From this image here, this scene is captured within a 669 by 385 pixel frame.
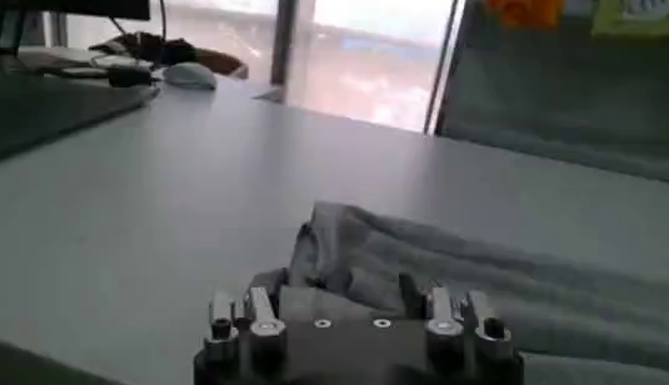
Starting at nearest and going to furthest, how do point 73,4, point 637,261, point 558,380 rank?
point 558,380 < point 637,261 < point 73,4

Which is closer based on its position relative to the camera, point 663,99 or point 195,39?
point 663,99

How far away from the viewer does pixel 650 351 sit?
0.220 metres

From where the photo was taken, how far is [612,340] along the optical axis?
0.223 meters

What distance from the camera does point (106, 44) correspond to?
4.968ft

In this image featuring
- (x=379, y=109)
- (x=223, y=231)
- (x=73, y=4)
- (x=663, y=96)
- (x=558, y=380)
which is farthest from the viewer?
(x=379, y=109)

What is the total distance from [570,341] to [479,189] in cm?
24.2

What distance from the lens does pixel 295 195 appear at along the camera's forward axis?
34.9 cm

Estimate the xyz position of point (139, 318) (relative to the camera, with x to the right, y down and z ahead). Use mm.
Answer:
(-90, 58, 187)

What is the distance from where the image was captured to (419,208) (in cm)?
36.8

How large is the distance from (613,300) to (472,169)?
275 mm

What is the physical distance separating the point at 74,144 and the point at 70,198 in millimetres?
123

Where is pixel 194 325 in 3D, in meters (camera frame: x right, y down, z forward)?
(-0.065, 0.061, 0.189)

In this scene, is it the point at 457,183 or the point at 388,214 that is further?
the point at 457,183

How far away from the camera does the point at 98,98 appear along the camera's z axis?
0.517 metres

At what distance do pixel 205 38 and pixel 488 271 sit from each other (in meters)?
1.937

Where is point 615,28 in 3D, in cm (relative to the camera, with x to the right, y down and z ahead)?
(68.6, -40.1, 101.3)

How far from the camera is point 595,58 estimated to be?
1373mm

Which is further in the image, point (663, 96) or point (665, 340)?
point (663, 96)

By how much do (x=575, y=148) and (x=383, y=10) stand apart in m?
0.935

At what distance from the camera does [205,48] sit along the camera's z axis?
1.909 m

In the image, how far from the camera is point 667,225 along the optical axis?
0.433 m

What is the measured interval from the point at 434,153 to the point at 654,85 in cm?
124.8
